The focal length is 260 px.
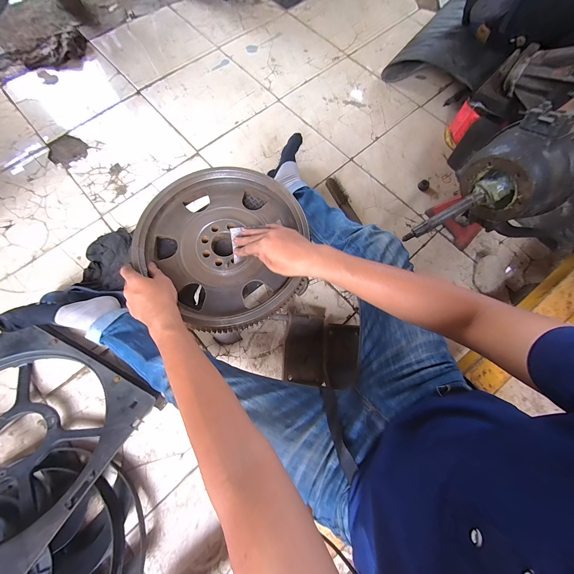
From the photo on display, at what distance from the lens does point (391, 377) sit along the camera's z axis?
469 mm

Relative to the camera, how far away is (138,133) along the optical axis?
0.978 m

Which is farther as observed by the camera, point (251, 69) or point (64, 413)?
point (251, 69)

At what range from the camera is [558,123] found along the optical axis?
1.420ft

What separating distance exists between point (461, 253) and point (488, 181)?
35.9 centimetres

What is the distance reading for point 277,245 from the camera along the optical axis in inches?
15.61

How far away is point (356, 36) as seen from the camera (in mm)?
1125

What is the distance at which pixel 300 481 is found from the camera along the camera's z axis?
0.417 metres

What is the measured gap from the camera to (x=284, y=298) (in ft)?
1.414

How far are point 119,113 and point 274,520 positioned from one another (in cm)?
134.6

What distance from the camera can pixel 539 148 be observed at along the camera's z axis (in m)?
0.455

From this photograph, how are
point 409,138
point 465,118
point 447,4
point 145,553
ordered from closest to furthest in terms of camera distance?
point 145,553 → point 465,118 → point 409,138 → point 447,4

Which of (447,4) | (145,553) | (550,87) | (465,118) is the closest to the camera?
(145,553)

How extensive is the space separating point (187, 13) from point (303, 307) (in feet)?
4.734

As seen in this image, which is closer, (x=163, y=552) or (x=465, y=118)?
(x=163, y=552)

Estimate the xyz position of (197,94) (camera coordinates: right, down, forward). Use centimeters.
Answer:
(-35.3, -76.1, 101.2)

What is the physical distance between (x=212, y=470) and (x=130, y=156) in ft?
3.569

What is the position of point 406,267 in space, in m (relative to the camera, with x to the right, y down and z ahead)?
(0.267, -0.042, 0.571)

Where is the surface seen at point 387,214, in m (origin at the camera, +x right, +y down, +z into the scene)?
(0.347, -0.250, 0.882)

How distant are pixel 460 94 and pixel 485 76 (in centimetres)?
9.9

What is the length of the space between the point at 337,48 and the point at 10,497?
1.840 meters

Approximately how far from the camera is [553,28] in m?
0.712

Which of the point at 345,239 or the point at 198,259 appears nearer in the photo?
the point at 198,259
